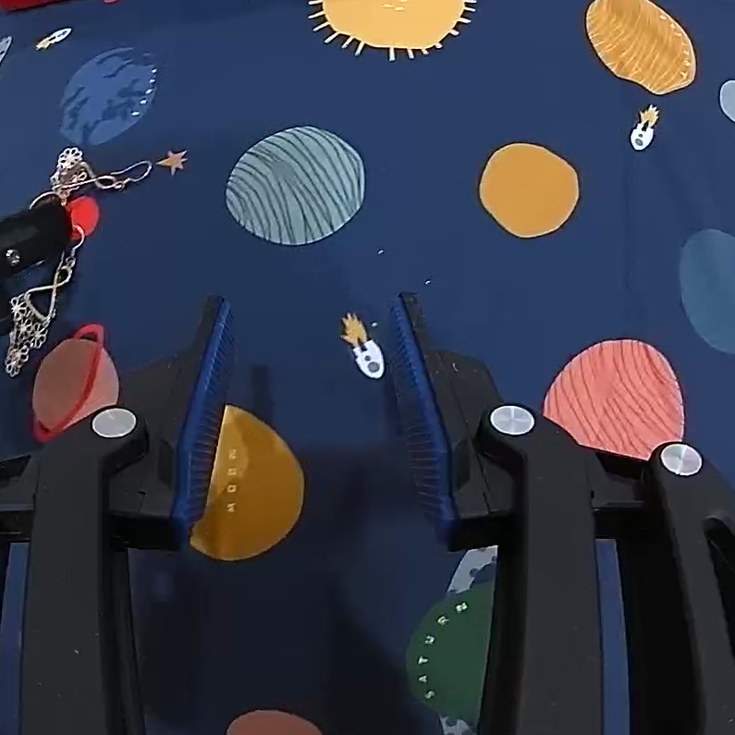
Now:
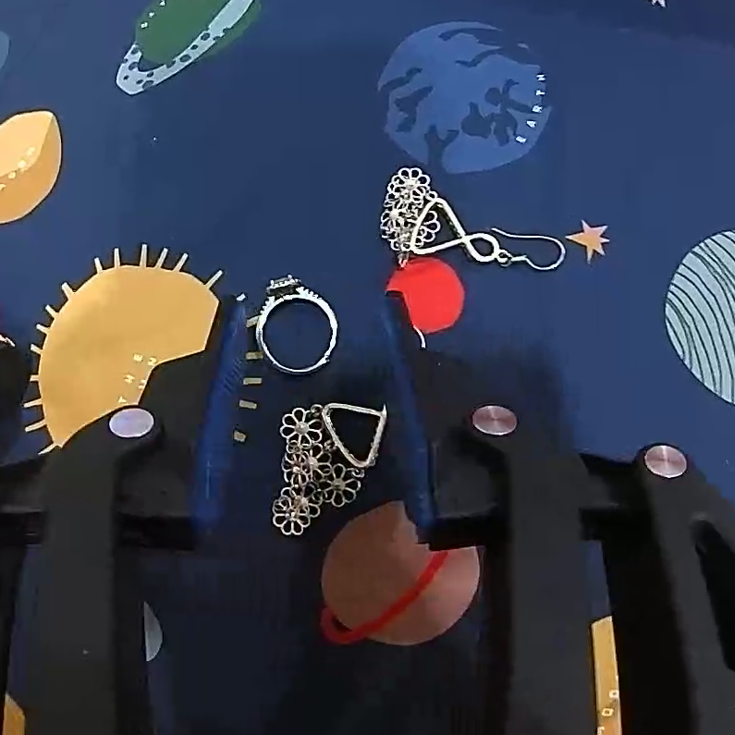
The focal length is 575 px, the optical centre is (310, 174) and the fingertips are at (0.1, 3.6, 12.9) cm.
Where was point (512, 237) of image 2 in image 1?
[123, 172]
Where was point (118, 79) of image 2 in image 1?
out of view
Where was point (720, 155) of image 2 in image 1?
[279, 83]
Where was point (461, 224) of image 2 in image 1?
[94, 173]
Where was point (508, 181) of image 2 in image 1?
[125, 140]
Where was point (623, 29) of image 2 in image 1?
[220, 21]
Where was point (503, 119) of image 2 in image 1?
[126, 104]
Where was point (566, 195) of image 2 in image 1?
[160, 138]
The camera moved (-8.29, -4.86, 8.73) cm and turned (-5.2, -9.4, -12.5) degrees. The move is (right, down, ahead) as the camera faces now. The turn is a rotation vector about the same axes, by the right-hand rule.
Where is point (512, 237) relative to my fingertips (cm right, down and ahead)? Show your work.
In image 1: (123, 172)
Lens distortion: small
With the camera's turn undone = (123, 172) rotated by (5.2, 9.4, 12.5) degrees = (232, 92)
Shift in x = 232 - 512 = -280 px
Pixels from centre = 232 - 310 = -78 px
Depth = (focal length * move right - pixels from centre * move ahead) / shift = (575 * (-8.29) - (-78) * 8.73) / (-280) = (-4766.75 - (-680.94)) / (-280) = -4085.81 / (-280) = 14.6 cm
Right of the camera ≈ 5.4 cm
Down from the camera ≈ 1.7 cm
Offset = (right, down, depth) - fingertips = (5.4, 1.7, 14.6) - (0.1, 3.6, 12.9) = (5.3, -1.9, 1.7) cm
Between the fingers? no
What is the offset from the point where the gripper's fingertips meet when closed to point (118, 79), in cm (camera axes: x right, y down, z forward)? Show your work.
In image 1: out of view, so can't triangulate
Estimated depth ≈ 19.4 cm
Right of the camera ≈ -6.8 cm
Down from the camera ≈ -3.4 cm
Offset = (right, down, depth) - fingertips = (-6.8, -3.4, 19.4) - (0.1, 3.6, 12.9) = (-6.9, -7.0, 6.5) cm
Between the fingers? no
